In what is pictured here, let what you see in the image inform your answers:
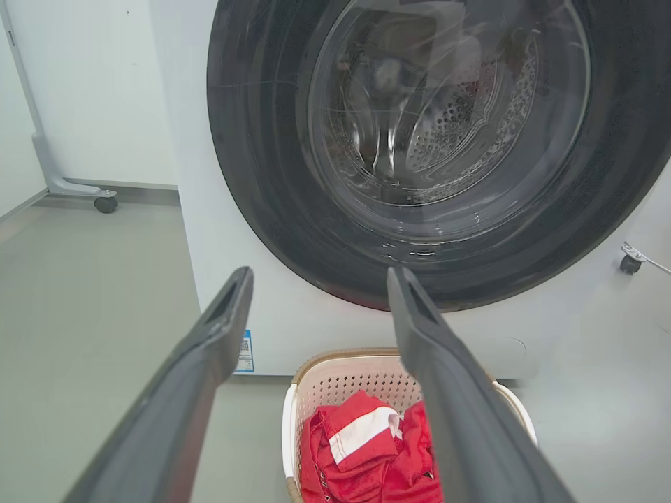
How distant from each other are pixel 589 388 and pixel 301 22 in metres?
0.891

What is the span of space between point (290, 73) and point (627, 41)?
32.0 centimetres

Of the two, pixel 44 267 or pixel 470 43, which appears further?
pixel 44 267

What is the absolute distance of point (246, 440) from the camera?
52.8cm

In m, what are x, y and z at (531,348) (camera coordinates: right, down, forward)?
(0.340, 0.168, 0.590)

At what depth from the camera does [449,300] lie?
46.3 cm

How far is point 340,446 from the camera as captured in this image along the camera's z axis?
44.7 centimetres

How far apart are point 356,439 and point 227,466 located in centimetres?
21.6

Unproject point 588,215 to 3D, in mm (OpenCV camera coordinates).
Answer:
(307, -43, 420)

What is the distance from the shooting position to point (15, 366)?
0.565 meters

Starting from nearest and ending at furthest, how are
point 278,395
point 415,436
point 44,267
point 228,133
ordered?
1. point 228,133
2. point 415,436
3. point 278,395
4. point 44,267

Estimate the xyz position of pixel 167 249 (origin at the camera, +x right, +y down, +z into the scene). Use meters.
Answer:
(-0.463, -0.005, 0.920)

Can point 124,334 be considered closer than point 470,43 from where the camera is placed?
No

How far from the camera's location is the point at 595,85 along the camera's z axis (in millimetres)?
361

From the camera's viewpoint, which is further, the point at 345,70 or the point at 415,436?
the point at 415,436

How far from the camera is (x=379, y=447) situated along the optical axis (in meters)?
0.429

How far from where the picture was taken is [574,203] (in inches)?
16.50

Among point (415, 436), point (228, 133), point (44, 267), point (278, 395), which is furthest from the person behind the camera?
point (44, 267)

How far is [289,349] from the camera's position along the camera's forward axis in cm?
57.7

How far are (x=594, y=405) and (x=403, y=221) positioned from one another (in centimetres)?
63.3

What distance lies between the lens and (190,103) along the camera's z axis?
1.190 feet

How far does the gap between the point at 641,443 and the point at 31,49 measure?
1619mm

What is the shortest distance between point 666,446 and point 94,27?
153.9 cm
